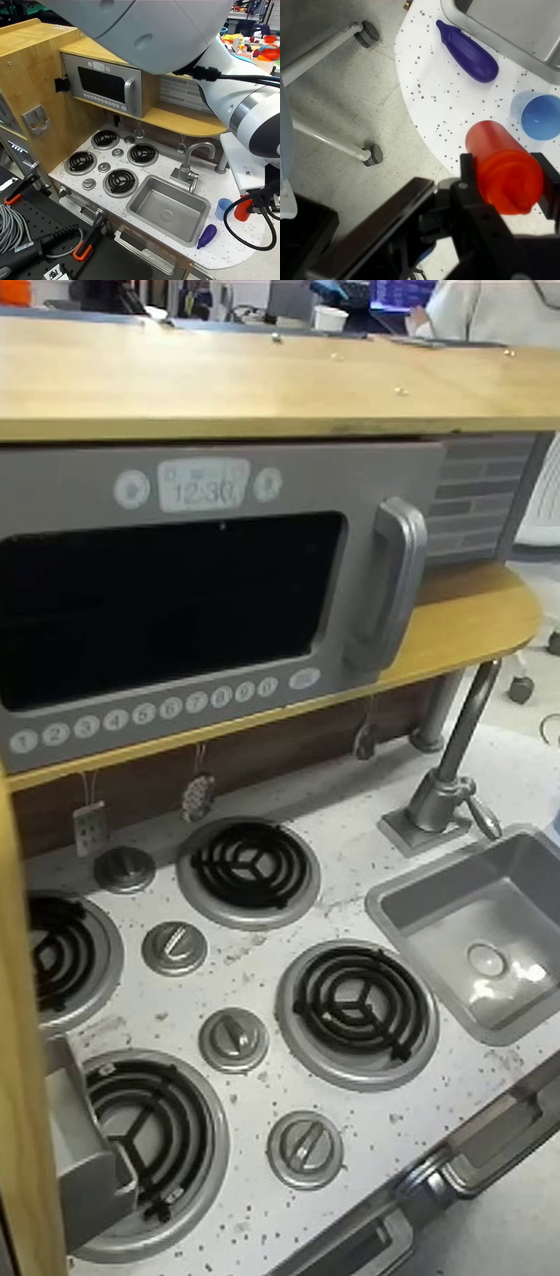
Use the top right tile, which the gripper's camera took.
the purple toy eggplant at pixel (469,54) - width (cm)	2.8
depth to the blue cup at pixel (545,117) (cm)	28.1
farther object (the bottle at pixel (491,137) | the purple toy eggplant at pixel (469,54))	purple toy eggplant
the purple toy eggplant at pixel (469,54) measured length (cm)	8.8
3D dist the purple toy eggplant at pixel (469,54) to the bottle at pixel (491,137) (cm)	16.3
